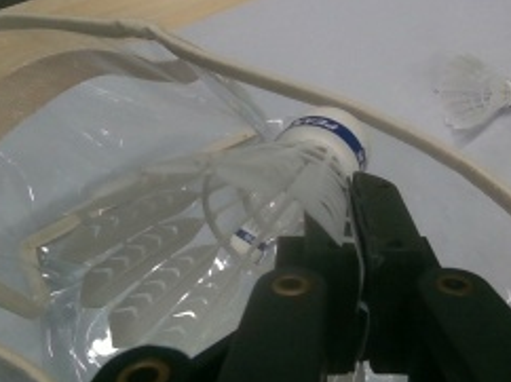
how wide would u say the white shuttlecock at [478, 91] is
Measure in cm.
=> The white shuttlecock at [478, 91] is roughly 6 centimeters across.
